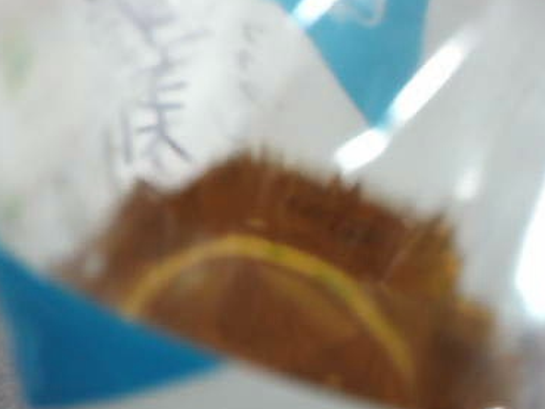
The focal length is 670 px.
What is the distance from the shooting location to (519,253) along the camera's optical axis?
0.824 ft

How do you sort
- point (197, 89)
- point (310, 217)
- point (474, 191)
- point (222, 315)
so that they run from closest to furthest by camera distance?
point (222, 315)
point (310, 217)
point (197, 89)
point (474, 191)

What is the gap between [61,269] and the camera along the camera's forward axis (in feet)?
0.659

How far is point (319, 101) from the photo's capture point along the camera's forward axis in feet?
0.819

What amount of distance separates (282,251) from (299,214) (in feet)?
0.056

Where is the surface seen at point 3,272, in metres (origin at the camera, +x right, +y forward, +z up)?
(-0.096, 0.237, -0.024)

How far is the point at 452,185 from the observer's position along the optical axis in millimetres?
258

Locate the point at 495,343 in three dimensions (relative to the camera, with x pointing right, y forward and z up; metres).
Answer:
(0.067, 0.200, -0.042)

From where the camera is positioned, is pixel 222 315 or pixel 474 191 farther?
pixel 474 191

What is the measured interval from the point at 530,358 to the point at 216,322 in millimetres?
93

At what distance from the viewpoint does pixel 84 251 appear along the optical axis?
0.203 m

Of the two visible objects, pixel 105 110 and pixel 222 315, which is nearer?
pixel 222 315

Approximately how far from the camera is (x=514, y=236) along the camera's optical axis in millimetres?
260

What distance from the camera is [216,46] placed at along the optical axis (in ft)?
0.815

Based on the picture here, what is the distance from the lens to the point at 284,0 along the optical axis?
0.861ft

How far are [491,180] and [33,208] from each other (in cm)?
17.3

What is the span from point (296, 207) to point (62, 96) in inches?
3.77

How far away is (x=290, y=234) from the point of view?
214 millimetres

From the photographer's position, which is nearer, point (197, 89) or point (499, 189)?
point (197, 89)

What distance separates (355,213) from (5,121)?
0.440 feet

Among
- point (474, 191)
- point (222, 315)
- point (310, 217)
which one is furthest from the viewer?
point (474, 191)

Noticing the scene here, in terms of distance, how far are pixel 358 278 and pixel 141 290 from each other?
0.066 m

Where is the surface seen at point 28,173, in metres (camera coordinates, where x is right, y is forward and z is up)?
(-0.085, 0.234, 0.011)
